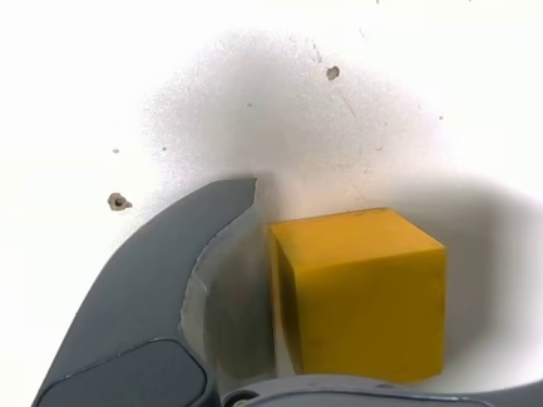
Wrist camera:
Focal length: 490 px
**dist the yellow cube at (364, 297) to the spot at (262, 135)?**
2.3 inches.

**What's the distance to the spot at (171, 329) from the camera position?**
3.0 inches.

**Could you figure out which of the spot at (105, 94) and the spot at (350, 281) is farther away?**
The spot at (105, 94).

**Find the distance between the yellow cube at (364, 297) and the camera.**
4.6 inches.

**What distance separates the spot at (262, 135) from the camera?**
5.9 inches.

**The spot at (181, 16) — depth?**
5.4 inches.

**How far off is the spot at (89, 256) from whoever took this picture?**
5.9 inches.

